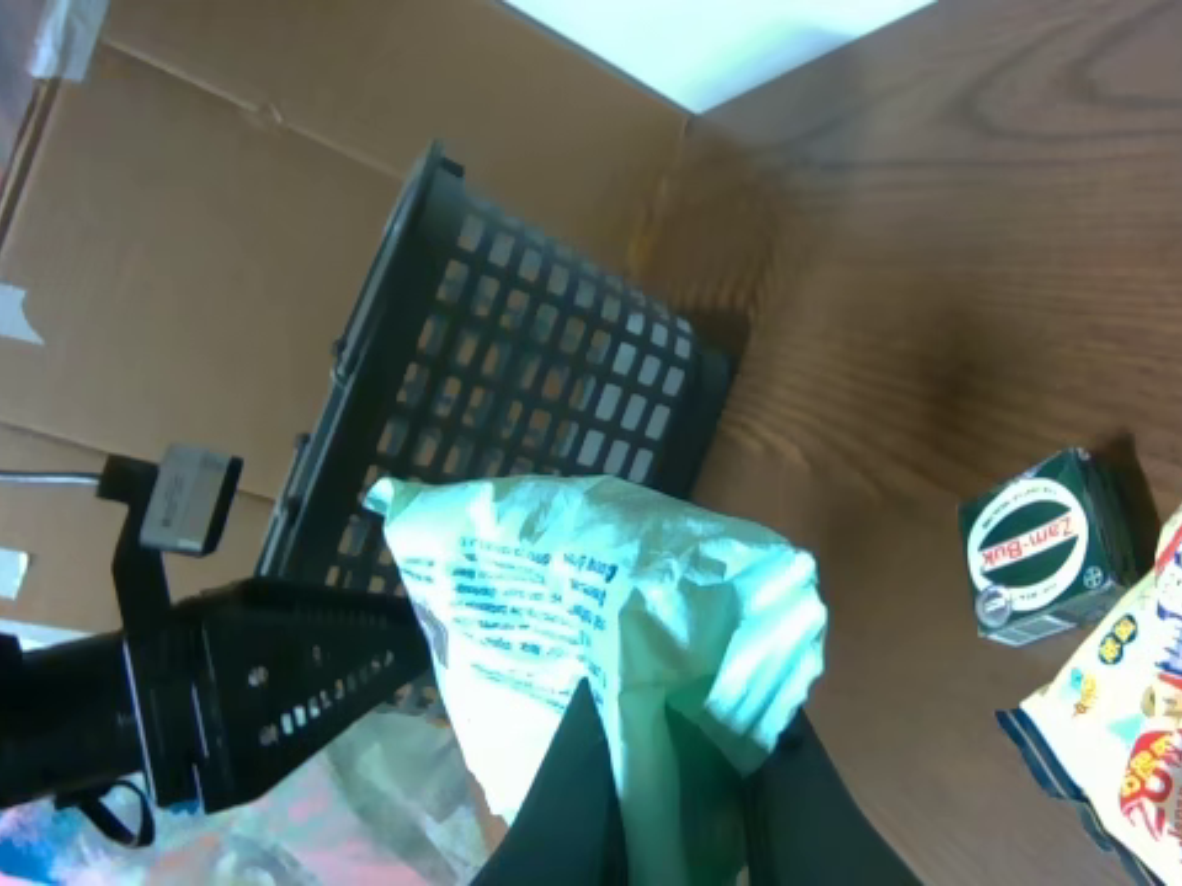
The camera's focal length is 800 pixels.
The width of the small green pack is 6.4 centimeters.
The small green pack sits 31.1 centimeters from the camera.
